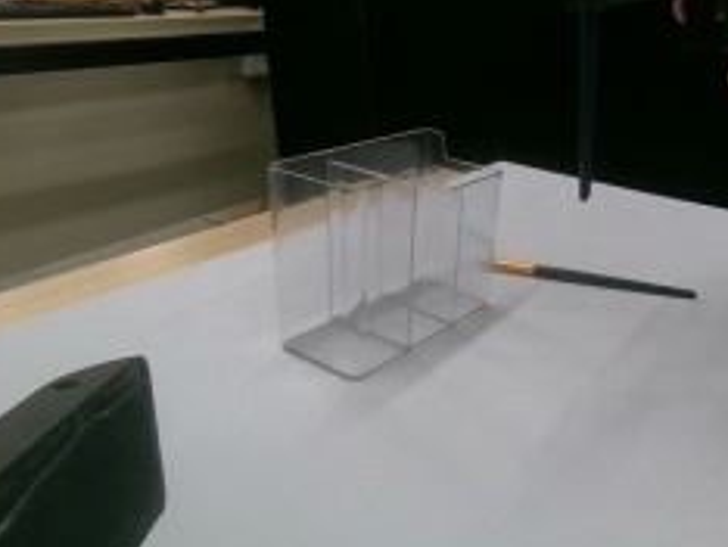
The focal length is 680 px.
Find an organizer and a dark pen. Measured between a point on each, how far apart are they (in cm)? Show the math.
Organizer: at (384, 206), depth ≈ 31.1 cm
Dark pen: at (642, 287), depth ≈ 45.1 cm
Offset across the image ≈ 16.7 cm
Depth offset = 45.1 - 31.1 = 14.0 cm
Straight-line distance = √(offset across the image² + depth offset²) = √(16.7² + 14.0²) = 21.8 cm
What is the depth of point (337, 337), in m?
0.339
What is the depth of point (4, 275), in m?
1.443
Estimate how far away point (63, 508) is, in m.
0.065
